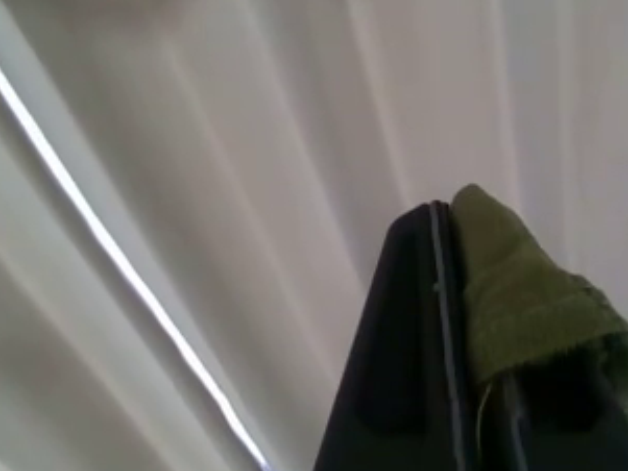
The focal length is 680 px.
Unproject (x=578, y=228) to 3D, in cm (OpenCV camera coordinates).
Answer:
(33.7, -1.1, 84.9)

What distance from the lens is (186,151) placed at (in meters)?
0.65

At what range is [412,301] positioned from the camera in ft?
0.35

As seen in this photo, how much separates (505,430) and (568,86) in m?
0.70

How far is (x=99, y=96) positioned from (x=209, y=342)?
289 millimetres

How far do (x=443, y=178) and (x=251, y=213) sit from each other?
0.20 m

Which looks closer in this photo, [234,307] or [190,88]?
[190,88]

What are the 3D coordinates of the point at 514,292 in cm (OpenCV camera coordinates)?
(3.0, 0.8, 9.9)

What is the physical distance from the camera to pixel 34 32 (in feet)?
1.62

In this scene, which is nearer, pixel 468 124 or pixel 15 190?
pixel 15 190

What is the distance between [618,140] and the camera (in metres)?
0.75

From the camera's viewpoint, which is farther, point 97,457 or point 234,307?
point 97,457

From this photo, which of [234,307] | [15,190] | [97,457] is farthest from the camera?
[97,457]

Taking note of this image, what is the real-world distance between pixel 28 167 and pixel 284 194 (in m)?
0.22

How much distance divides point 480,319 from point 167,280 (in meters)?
0.59

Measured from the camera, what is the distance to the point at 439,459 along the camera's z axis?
0.08 metres

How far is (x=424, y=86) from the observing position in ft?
2.13

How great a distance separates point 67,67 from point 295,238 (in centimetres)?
28.1

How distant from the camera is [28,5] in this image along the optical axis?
1.607ft

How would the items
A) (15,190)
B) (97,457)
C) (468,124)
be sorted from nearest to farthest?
1. (15,190)
2. (468,124)
3. (97,457)

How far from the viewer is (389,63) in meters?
0.65

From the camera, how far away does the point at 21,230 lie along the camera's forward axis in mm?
635

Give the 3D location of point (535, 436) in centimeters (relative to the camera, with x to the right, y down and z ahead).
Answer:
(2.7, 2.5, 8.2)
